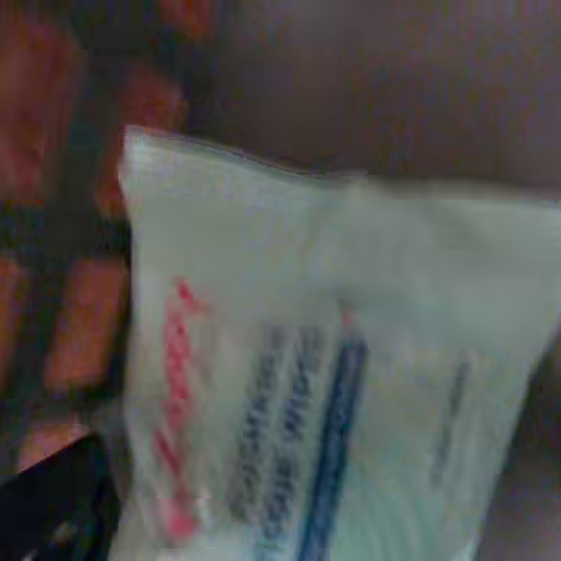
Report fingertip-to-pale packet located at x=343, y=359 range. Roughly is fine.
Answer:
I'd put it at 1 inch.
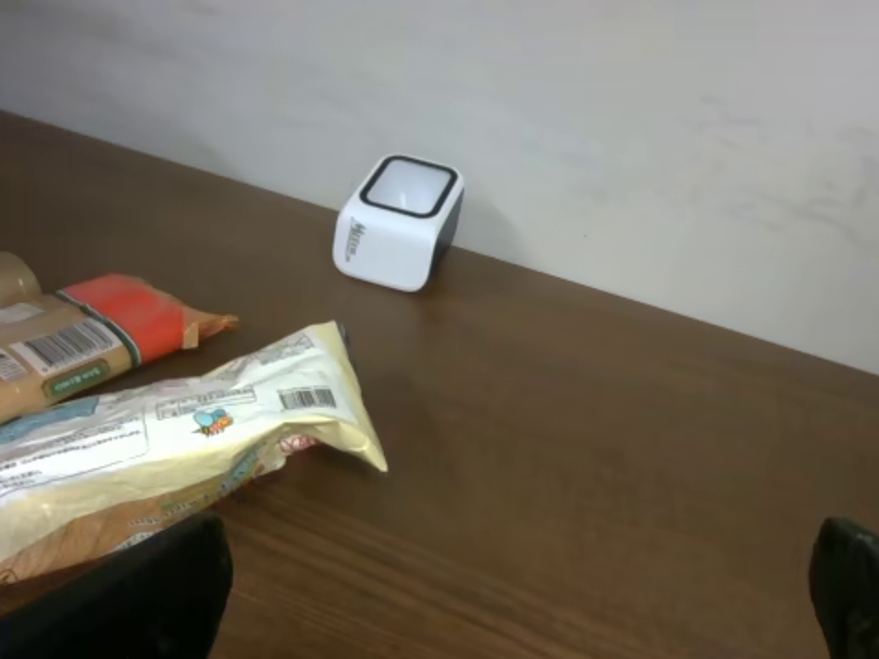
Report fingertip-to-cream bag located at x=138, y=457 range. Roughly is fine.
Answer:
I'd put it at 9 inches.
